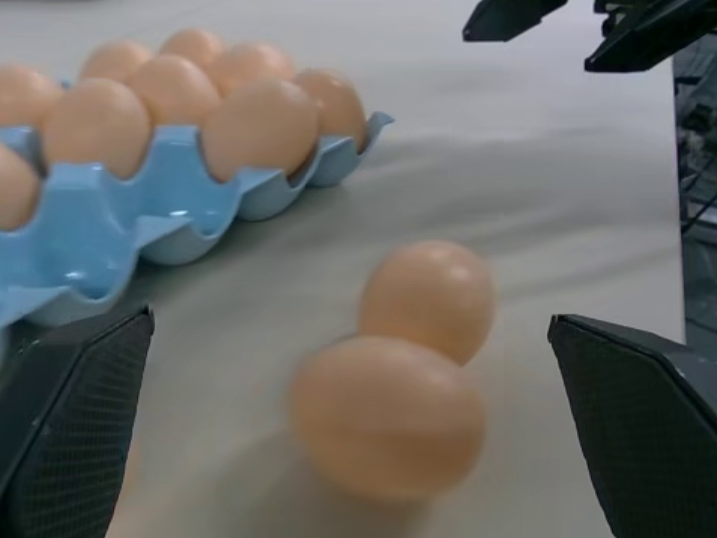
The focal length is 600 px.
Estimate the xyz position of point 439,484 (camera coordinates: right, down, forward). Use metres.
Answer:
(0.019, 0.052, 0.141)

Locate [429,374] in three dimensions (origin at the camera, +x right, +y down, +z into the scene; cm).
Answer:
(1.7, 2.6, 14.5)

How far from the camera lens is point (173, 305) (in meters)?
0.21

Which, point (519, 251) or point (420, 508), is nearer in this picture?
point (420, 508)

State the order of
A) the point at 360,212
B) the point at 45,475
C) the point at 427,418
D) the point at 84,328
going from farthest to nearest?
1. the point at 360,212
2. the point at 427,418
3. the point at 84,328
4. the point at 45,475

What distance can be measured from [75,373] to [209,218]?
0.532ft

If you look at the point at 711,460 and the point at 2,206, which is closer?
the point at 711,460

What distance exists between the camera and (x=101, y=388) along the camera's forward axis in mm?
74

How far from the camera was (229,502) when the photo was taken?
14.7 cm

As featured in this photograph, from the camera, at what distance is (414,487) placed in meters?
0.14

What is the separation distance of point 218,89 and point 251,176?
0.215 ft

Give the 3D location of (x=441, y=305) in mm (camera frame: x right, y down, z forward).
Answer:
(24, 11, 179)

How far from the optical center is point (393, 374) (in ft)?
0.47

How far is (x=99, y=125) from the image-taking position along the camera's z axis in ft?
0.74

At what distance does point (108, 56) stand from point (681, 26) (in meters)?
0.24

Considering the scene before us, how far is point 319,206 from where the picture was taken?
0.895 feet

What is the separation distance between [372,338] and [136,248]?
0.09 meters

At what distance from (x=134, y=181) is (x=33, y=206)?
1.47 inches

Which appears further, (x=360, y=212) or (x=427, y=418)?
(x=360, y=212)

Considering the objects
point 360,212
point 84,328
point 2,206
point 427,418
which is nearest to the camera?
point 84,328

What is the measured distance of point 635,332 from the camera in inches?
3.54

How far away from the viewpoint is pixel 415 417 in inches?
5.58

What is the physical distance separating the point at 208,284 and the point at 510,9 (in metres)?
0.21
